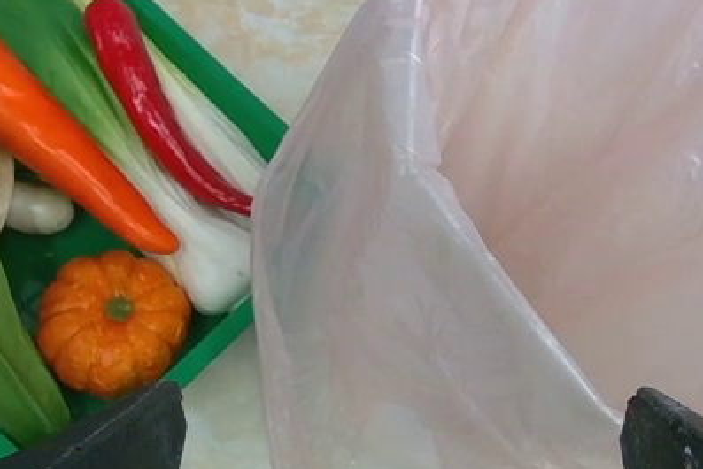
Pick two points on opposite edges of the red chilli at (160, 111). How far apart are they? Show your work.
Physical span ≈ 12.9 cm
Opposite edges: (91, 3), (221, 207)
Span in the image = √((221 - 91)² + (207 - 3)²) = 242 px
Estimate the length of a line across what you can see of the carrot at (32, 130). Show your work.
Physical span ≈ 3.5 cm
Opposite edges: (10, 153), (60, 103)
Span in the image = √((60 - 10)² + (153 - 103)²) = 71 px
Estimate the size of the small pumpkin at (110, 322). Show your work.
Physical span ≈ 7.5 cm
Opposite edges: (77, 389), (142, 259)
Span in the image = √((142 - 77)² + (389 - 259)²) = 145 px
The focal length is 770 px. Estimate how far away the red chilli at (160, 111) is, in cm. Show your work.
Depth = focal length · physical span / span in the image = 770 · 12.9 / 242 = 41.0 cm
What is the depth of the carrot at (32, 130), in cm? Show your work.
Depth = focal length · physical span / span in the image = 770 · 3.5 / 71 = 38.0 cm
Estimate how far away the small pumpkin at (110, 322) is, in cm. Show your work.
Depth = focal length · physical span / span in the image = 770 · 7.5 / 145 = 39.8 cm
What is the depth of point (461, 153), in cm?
37.6
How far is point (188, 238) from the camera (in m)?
0.420
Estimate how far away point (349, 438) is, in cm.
28.9
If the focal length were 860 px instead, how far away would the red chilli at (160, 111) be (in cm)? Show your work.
Depth = focal length · physical span / span in the image = 860 · 12.9 / 242 = 45.8 cm
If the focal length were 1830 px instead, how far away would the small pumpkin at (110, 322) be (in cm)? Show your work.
Depth = focal length · physical span / span in the image = 1830 · 7.5 / 145 = 94.7 cm
